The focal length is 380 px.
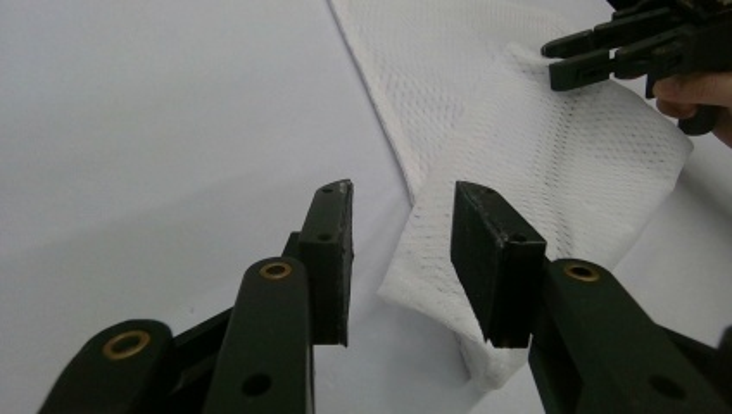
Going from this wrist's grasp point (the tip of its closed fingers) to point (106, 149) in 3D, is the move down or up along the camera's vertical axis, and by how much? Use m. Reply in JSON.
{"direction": "up", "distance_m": 0.026}

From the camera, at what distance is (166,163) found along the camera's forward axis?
6.40 inches

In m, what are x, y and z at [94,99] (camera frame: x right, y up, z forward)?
(-0.120, 0.048, 0.164)

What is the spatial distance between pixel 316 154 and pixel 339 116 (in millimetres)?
32

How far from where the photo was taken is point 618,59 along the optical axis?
26.8 cm

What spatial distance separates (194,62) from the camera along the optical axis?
0.632 feet

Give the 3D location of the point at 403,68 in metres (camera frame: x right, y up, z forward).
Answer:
(0.025, 0.095, 0.254)

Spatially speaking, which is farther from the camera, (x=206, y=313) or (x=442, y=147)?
(x=442, y=147)

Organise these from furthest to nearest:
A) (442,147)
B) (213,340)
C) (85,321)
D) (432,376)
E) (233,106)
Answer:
1. (442,147)
2. (233,106)
3. (432,376)
4. (85,321)
5. (213,340)

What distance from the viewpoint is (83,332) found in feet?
0.410

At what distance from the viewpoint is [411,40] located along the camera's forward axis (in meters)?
0.273

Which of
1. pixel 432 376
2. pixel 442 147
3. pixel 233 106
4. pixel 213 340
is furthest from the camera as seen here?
pixel 442 147

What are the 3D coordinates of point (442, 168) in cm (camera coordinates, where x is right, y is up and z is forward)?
(4.5, 2.3, 22.1)

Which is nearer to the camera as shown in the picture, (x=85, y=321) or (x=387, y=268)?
(x=85, y=321)

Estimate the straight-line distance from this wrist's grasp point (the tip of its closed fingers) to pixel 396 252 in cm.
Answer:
7.3

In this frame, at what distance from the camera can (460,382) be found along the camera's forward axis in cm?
16.5

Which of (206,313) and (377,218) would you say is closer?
(206,313)

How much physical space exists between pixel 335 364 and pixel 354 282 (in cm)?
3.6

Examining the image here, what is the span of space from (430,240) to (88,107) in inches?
6.55

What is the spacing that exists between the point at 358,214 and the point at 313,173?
0.100 ft

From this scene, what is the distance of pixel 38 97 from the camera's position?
0.156m

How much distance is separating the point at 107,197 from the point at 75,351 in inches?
2.26

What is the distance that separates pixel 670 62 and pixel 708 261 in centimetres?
15.6

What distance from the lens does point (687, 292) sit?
263mm

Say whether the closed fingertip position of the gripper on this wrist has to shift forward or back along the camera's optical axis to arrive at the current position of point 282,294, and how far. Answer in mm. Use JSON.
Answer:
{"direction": "back", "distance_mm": 46}

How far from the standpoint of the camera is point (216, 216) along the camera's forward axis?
6.28 inches

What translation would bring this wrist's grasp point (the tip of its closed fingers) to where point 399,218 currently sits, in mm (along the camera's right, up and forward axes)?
(8, -4, 83)
